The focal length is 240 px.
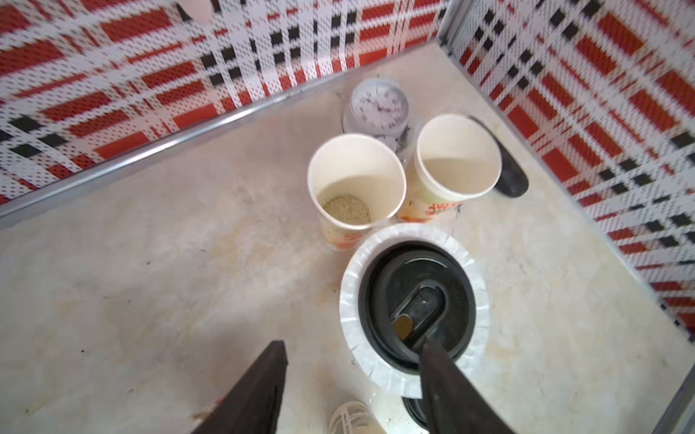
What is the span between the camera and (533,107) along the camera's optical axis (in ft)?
1.680

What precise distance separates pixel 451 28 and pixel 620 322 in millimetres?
620

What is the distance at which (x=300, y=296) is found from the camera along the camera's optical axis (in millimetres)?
342

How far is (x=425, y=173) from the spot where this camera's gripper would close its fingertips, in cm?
17.7

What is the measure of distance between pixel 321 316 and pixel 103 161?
41.4 cm

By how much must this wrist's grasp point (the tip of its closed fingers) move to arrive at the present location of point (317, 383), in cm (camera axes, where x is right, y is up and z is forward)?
(-4.3, -15.3, 21.7)

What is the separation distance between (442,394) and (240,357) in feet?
1.039

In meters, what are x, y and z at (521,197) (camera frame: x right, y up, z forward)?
(0.310, 0.029, 0.445)

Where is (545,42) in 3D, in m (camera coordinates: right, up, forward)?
(0.356, 0.296, 0.447)

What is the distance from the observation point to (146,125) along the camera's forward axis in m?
0.389

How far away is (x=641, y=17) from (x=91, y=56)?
722 mm

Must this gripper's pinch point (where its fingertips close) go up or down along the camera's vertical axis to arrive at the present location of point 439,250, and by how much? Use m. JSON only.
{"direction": "up", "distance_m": 0.022}

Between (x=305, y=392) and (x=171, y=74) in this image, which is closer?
(x=305, y=392)

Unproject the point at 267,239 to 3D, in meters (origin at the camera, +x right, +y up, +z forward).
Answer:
(-0.123, -0.035, 0.360)

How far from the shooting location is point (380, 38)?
0.502 meters

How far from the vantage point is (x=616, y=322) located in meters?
0.394

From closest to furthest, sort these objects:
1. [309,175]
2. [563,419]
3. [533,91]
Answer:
[309,175] < [563,419] < [533,91]

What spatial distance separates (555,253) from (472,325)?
349 millimetres

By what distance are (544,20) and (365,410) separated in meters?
0.652

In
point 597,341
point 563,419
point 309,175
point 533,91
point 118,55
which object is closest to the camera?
point 309,175

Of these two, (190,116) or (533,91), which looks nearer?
(190,116)

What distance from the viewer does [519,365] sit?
1.159 feet

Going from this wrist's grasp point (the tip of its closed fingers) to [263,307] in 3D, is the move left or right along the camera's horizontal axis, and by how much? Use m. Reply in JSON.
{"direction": "left", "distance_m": 0.119}

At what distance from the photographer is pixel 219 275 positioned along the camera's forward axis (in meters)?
0.336

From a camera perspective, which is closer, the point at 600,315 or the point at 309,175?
the point at 309,175

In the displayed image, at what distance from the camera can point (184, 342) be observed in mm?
307

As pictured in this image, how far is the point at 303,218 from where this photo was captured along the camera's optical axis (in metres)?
0.377
